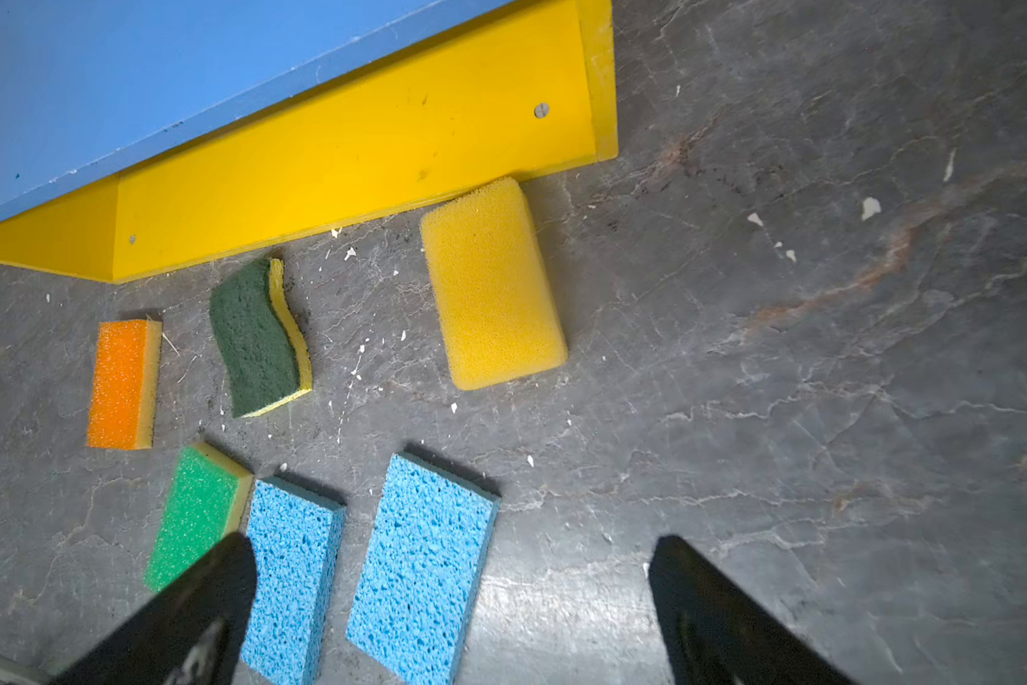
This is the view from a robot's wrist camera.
Input: Please estimate the real-world length of the yellow foam sponge seen at <491, 285>, taking its longest visible dimension.
1. 11.4 centimeters 2. 23.5 centimeters 3. 48.5 centimeters
Output: 1.
Input: Tell me how wide the yellow foam sponge seen at <491, 285> is.
1. 13.4 centimeters 2. 7.2 centimeters 3. 3.9 centimeters
Output: 2.
Input: Find the depth of the yellow foam sponge seen at <491, 285>.
1. 40.8 centimeters 2. 64.9 centimeters 3. 25.6 centimeters
Output: 3.
